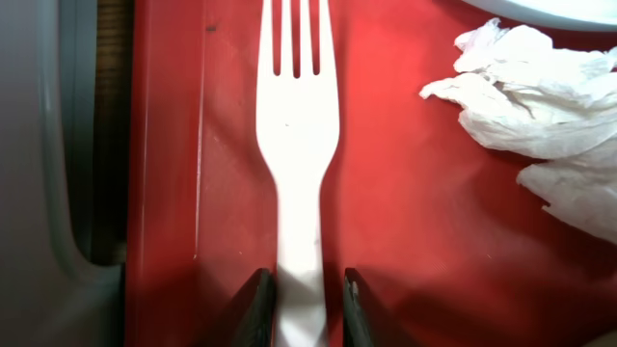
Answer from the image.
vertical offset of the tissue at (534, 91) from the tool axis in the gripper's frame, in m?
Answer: up: 0.057
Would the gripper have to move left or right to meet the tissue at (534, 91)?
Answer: right
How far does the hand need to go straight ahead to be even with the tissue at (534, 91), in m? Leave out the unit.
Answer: 0.007
